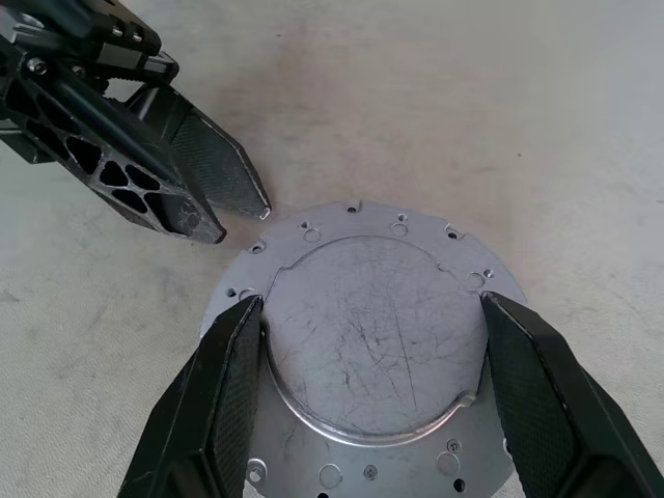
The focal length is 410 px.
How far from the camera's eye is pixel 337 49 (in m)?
0.235

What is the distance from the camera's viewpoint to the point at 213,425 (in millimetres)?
65

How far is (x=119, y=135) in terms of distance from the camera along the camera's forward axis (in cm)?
11.8

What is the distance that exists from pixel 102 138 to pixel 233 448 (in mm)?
93

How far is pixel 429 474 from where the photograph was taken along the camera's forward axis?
0.086m

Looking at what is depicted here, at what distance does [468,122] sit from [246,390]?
17.2cm

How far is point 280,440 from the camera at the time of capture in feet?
0.302

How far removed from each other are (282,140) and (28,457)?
0.159m

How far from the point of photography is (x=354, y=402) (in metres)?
0.092

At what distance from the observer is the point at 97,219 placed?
182 millimetres

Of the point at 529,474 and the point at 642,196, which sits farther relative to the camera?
the point at 642,196

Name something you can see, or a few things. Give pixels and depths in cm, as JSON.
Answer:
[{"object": "lid", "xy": [374, 341], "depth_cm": 9.9}]

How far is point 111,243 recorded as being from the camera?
0.176 metres

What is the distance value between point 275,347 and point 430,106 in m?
0.160

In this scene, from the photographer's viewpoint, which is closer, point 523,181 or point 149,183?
point 149,183

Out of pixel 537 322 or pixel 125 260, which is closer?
pixel 537 322

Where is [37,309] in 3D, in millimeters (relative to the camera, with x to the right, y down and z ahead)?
(-115, 24, 161)

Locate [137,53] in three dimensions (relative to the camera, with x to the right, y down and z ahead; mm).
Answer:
(-71, -73, 152)
